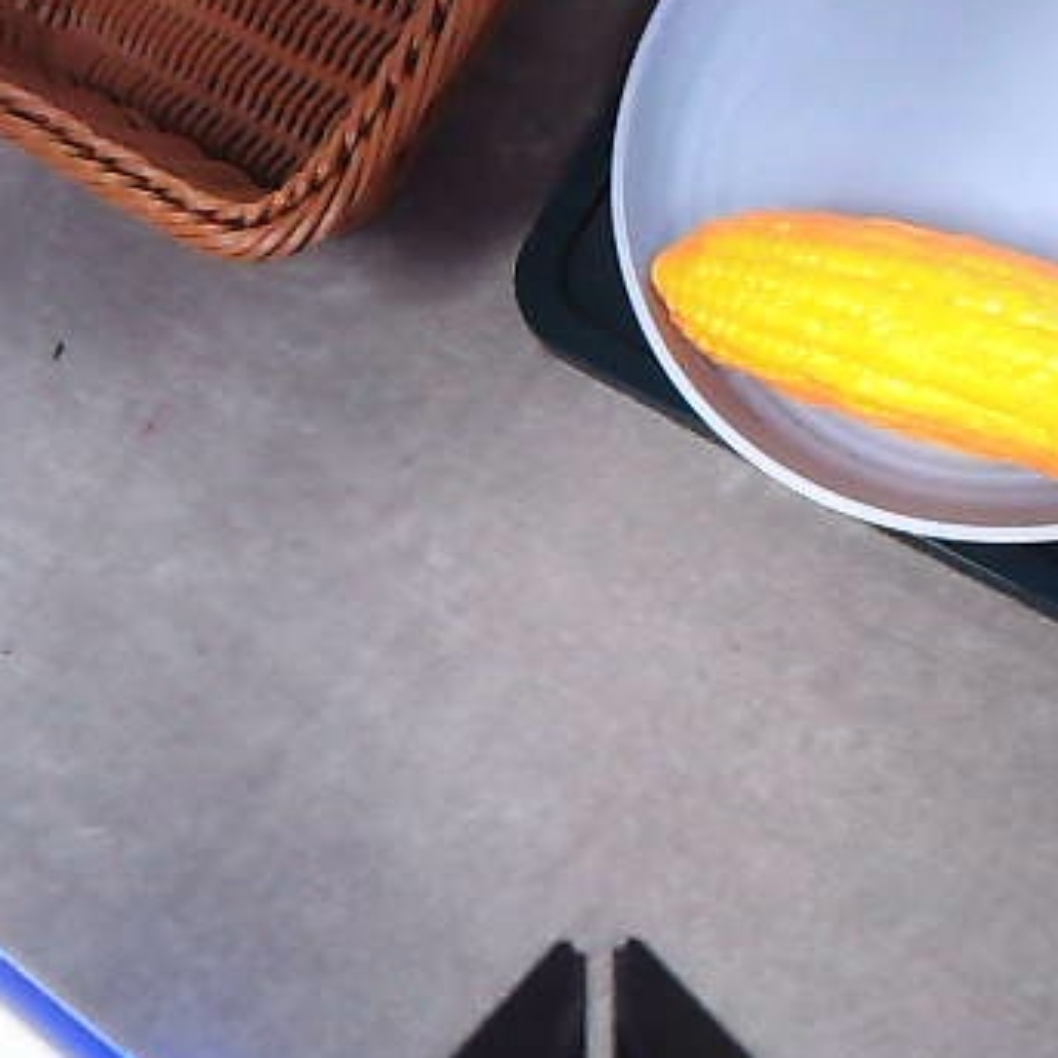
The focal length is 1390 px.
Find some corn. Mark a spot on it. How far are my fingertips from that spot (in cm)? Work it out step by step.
Where the fingertips would meet: at (603, 980), depth ≈ 12.3 cm
Corn: at (939, 353), depth ≈ 30.6 cm
Forward = object depth - fingertip depth = 30.6 - 12.3 = 18.3 cm
Right of the fingertips ≈ 7.5 cm
Down from the fingertips ≈ -9.4 cm
Straight-line distance = √(forward² + right² + down²) = √(18.3² + 7.5² + (-9.4)²) = 21.9 cm
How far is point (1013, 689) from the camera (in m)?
0.330
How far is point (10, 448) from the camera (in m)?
0.420
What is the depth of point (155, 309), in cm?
41.7
